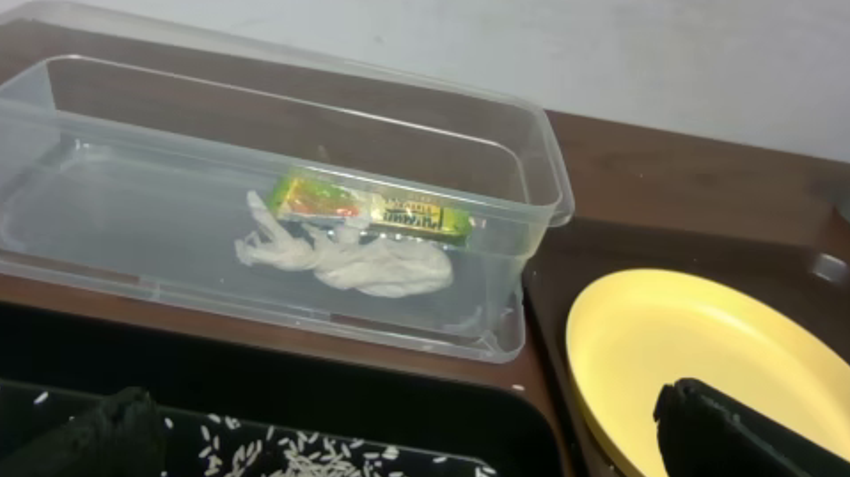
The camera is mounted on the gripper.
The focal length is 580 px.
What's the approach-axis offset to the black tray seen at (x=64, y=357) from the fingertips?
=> about 11.9 cm
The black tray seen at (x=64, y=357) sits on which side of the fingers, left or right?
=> left
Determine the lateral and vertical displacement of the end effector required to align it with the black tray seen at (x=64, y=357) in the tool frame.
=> left by 14.4 cm, then down by 9.1 cm
